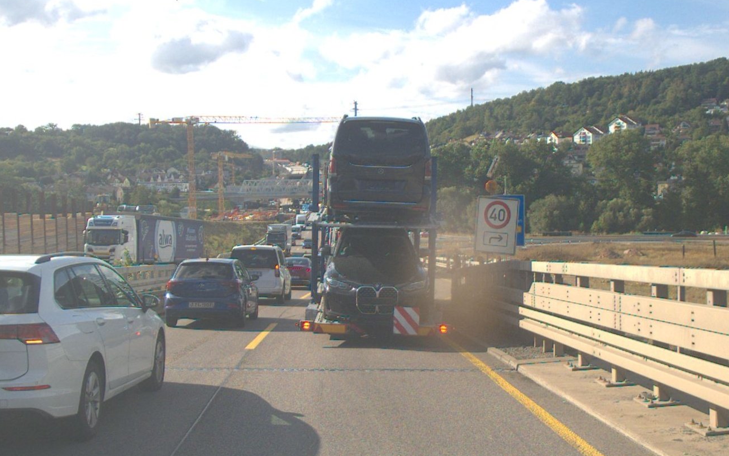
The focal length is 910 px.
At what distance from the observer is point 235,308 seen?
18891mm

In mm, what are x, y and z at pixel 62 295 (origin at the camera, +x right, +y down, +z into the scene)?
(-2410, 513, 7238)

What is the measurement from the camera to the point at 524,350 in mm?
13769

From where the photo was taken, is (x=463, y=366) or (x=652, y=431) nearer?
(x=652, y=431)

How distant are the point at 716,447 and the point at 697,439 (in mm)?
346

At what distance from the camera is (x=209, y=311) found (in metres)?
18.9

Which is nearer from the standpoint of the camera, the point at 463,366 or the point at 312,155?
the point at 463,366

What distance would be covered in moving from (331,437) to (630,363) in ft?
11.5

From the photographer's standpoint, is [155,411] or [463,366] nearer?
[155,411]

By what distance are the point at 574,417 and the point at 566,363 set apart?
350cm

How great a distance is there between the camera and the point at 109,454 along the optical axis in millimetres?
6888

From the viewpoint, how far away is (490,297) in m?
17.3

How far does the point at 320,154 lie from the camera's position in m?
18.5

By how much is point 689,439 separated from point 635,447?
45 centimetres

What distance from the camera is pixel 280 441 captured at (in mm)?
7365

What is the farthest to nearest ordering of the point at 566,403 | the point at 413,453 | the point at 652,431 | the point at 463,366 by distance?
1. the point at 463,366
2. the point at 566,403
3. the point at 652,431
4. the point at 413,453

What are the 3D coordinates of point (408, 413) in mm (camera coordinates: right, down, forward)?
(422, 1699, 8714)

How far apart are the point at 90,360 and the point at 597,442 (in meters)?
4.24

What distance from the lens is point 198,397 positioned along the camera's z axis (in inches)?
370

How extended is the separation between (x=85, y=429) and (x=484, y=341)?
9.53 m

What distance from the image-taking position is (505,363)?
42.5ft

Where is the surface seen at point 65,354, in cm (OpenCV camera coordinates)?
(-221, 89, 669)

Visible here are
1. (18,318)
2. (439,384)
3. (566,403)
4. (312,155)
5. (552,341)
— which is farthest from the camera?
(312,155)
